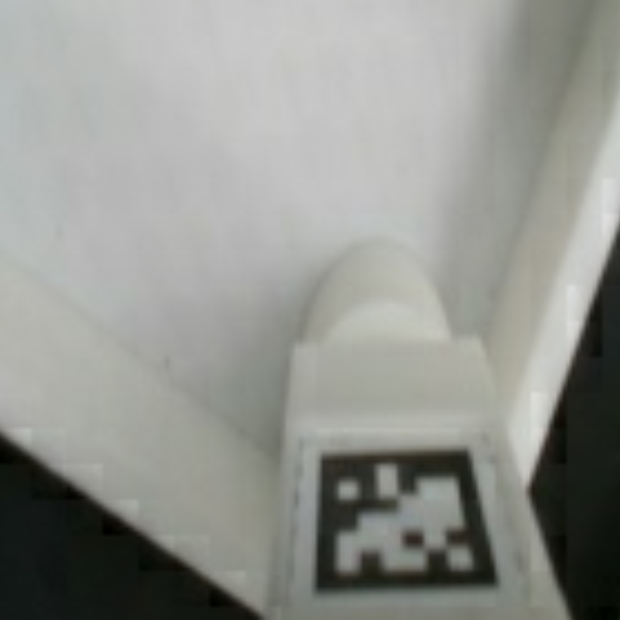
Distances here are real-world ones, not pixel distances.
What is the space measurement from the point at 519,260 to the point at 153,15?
78 mm

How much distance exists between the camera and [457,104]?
0.468 feet

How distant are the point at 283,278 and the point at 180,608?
0.05 meters

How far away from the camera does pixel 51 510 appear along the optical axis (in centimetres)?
16.2

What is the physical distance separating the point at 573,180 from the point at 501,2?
2.8cm

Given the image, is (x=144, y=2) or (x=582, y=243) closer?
(x=582, y=243)

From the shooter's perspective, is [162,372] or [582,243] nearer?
[582,243]

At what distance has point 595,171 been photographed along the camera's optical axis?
0.385 ft

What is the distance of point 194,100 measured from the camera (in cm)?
14.4

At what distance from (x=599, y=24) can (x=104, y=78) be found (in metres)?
0.10

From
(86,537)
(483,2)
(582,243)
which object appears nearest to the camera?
(582,243)

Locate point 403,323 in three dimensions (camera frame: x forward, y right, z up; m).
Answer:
(0.128, 0.017, -0.001)

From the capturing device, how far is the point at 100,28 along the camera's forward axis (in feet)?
0.47

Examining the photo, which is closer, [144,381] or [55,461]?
[55,461]

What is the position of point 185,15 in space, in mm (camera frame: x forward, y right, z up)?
(142, -24, 32)

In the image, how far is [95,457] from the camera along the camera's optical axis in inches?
5.11

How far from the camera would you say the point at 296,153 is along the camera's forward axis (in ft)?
0.48

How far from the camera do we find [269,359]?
0.501 feet

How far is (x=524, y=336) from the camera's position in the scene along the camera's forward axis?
0.422 ft

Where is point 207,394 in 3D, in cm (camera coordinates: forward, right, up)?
(15.5, -2.2, -1.0)

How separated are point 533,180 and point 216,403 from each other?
0.07m

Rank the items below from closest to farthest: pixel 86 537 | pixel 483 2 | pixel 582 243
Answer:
pixel 582 243
pixel 483 2
pixel 86 537

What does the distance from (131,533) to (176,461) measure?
2.9 centimetres
